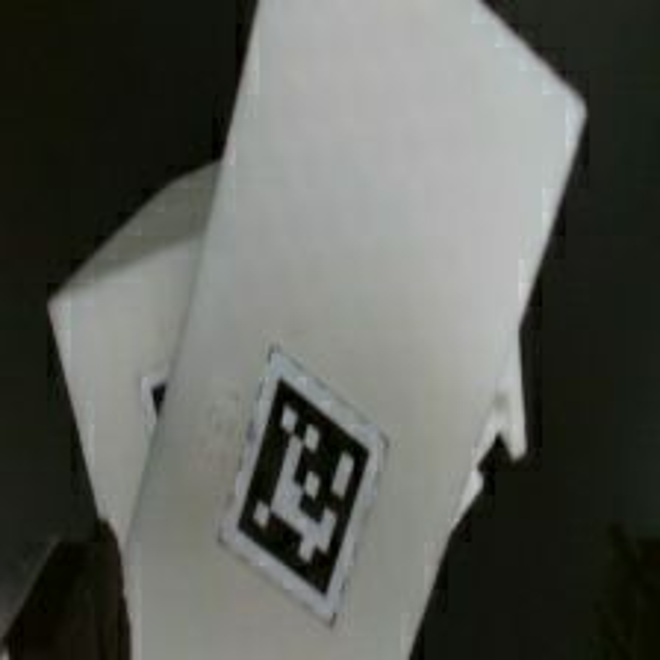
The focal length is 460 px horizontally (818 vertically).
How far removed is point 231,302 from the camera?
0.087 metres

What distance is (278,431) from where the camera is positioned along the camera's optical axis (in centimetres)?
9.1

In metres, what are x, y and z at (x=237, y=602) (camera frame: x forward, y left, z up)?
(0.095, 0.020, -0.032)

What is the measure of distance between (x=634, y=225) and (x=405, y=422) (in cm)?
23.8

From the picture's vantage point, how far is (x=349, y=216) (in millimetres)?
86

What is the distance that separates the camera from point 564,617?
11.80 inches

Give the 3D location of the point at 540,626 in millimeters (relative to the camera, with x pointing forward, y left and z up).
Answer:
(299, -132, -108)

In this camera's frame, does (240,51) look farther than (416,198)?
Yes

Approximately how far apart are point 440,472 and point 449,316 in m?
0.018

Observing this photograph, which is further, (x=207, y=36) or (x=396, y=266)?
(x=207, y=36)

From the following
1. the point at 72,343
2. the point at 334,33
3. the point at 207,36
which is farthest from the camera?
the point at 207,36

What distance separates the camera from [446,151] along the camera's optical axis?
0.085 metres

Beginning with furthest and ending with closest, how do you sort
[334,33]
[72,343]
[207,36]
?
[207,36]
[72,343]
[334,33]

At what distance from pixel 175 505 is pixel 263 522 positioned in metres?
0.017

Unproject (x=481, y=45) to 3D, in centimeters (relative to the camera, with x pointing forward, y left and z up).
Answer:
(8.3, -2.6, 2.8)

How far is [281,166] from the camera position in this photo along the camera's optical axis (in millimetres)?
84

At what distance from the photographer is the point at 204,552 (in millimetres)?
94

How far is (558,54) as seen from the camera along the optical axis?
24.7 centimetres

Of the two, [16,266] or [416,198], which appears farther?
[16,266]

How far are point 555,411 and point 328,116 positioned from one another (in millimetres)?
241

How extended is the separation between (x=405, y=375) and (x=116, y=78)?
0.674ft

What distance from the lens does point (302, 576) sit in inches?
3.76

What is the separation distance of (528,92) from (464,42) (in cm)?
1.3
